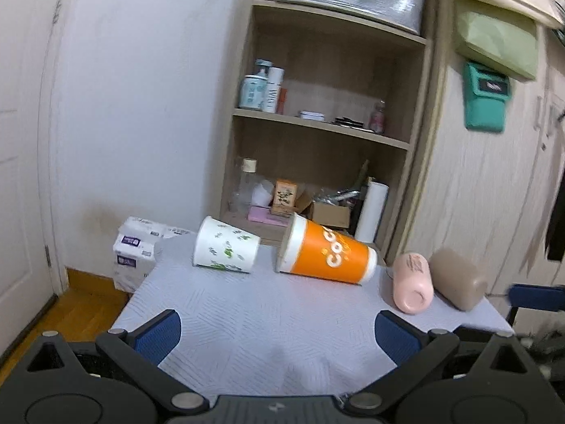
The leaf-print paper cup near (224, 246) — how wide is it in reality? No need to be exact.
about 8 centimetres
how far is the leaf-print paper cup near (224, 246) from the pink bottle near (411, 276) in real life
No need to be exact.
about 26 centimetres
Could you estimate how far the tan bottle near (457, 278) is from the camera? No need to be exact.
about 42 centimetres
The orange cup near (312, 250) to the tan bottle near (457, 278), how far? No need to be exact.
about 25 centimetres
